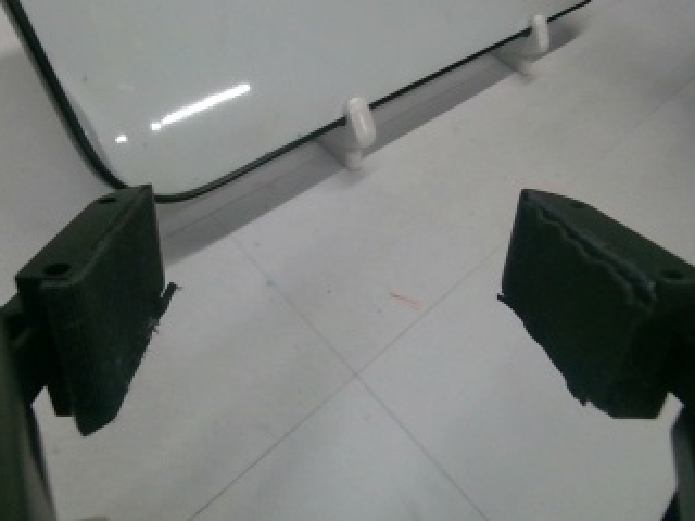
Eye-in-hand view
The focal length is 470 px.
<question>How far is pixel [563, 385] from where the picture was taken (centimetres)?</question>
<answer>About 20.1 cm</answer>
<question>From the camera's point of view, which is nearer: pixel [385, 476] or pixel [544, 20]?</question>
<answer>Pixel [385, 476]</answer>
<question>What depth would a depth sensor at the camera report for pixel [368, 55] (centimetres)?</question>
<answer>About 22.2 cm</answer>
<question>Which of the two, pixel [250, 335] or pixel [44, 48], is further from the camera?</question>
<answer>Pixel [250, 335]</answer>
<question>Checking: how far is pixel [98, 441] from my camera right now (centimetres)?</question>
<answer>About 14.5 cm</answer>
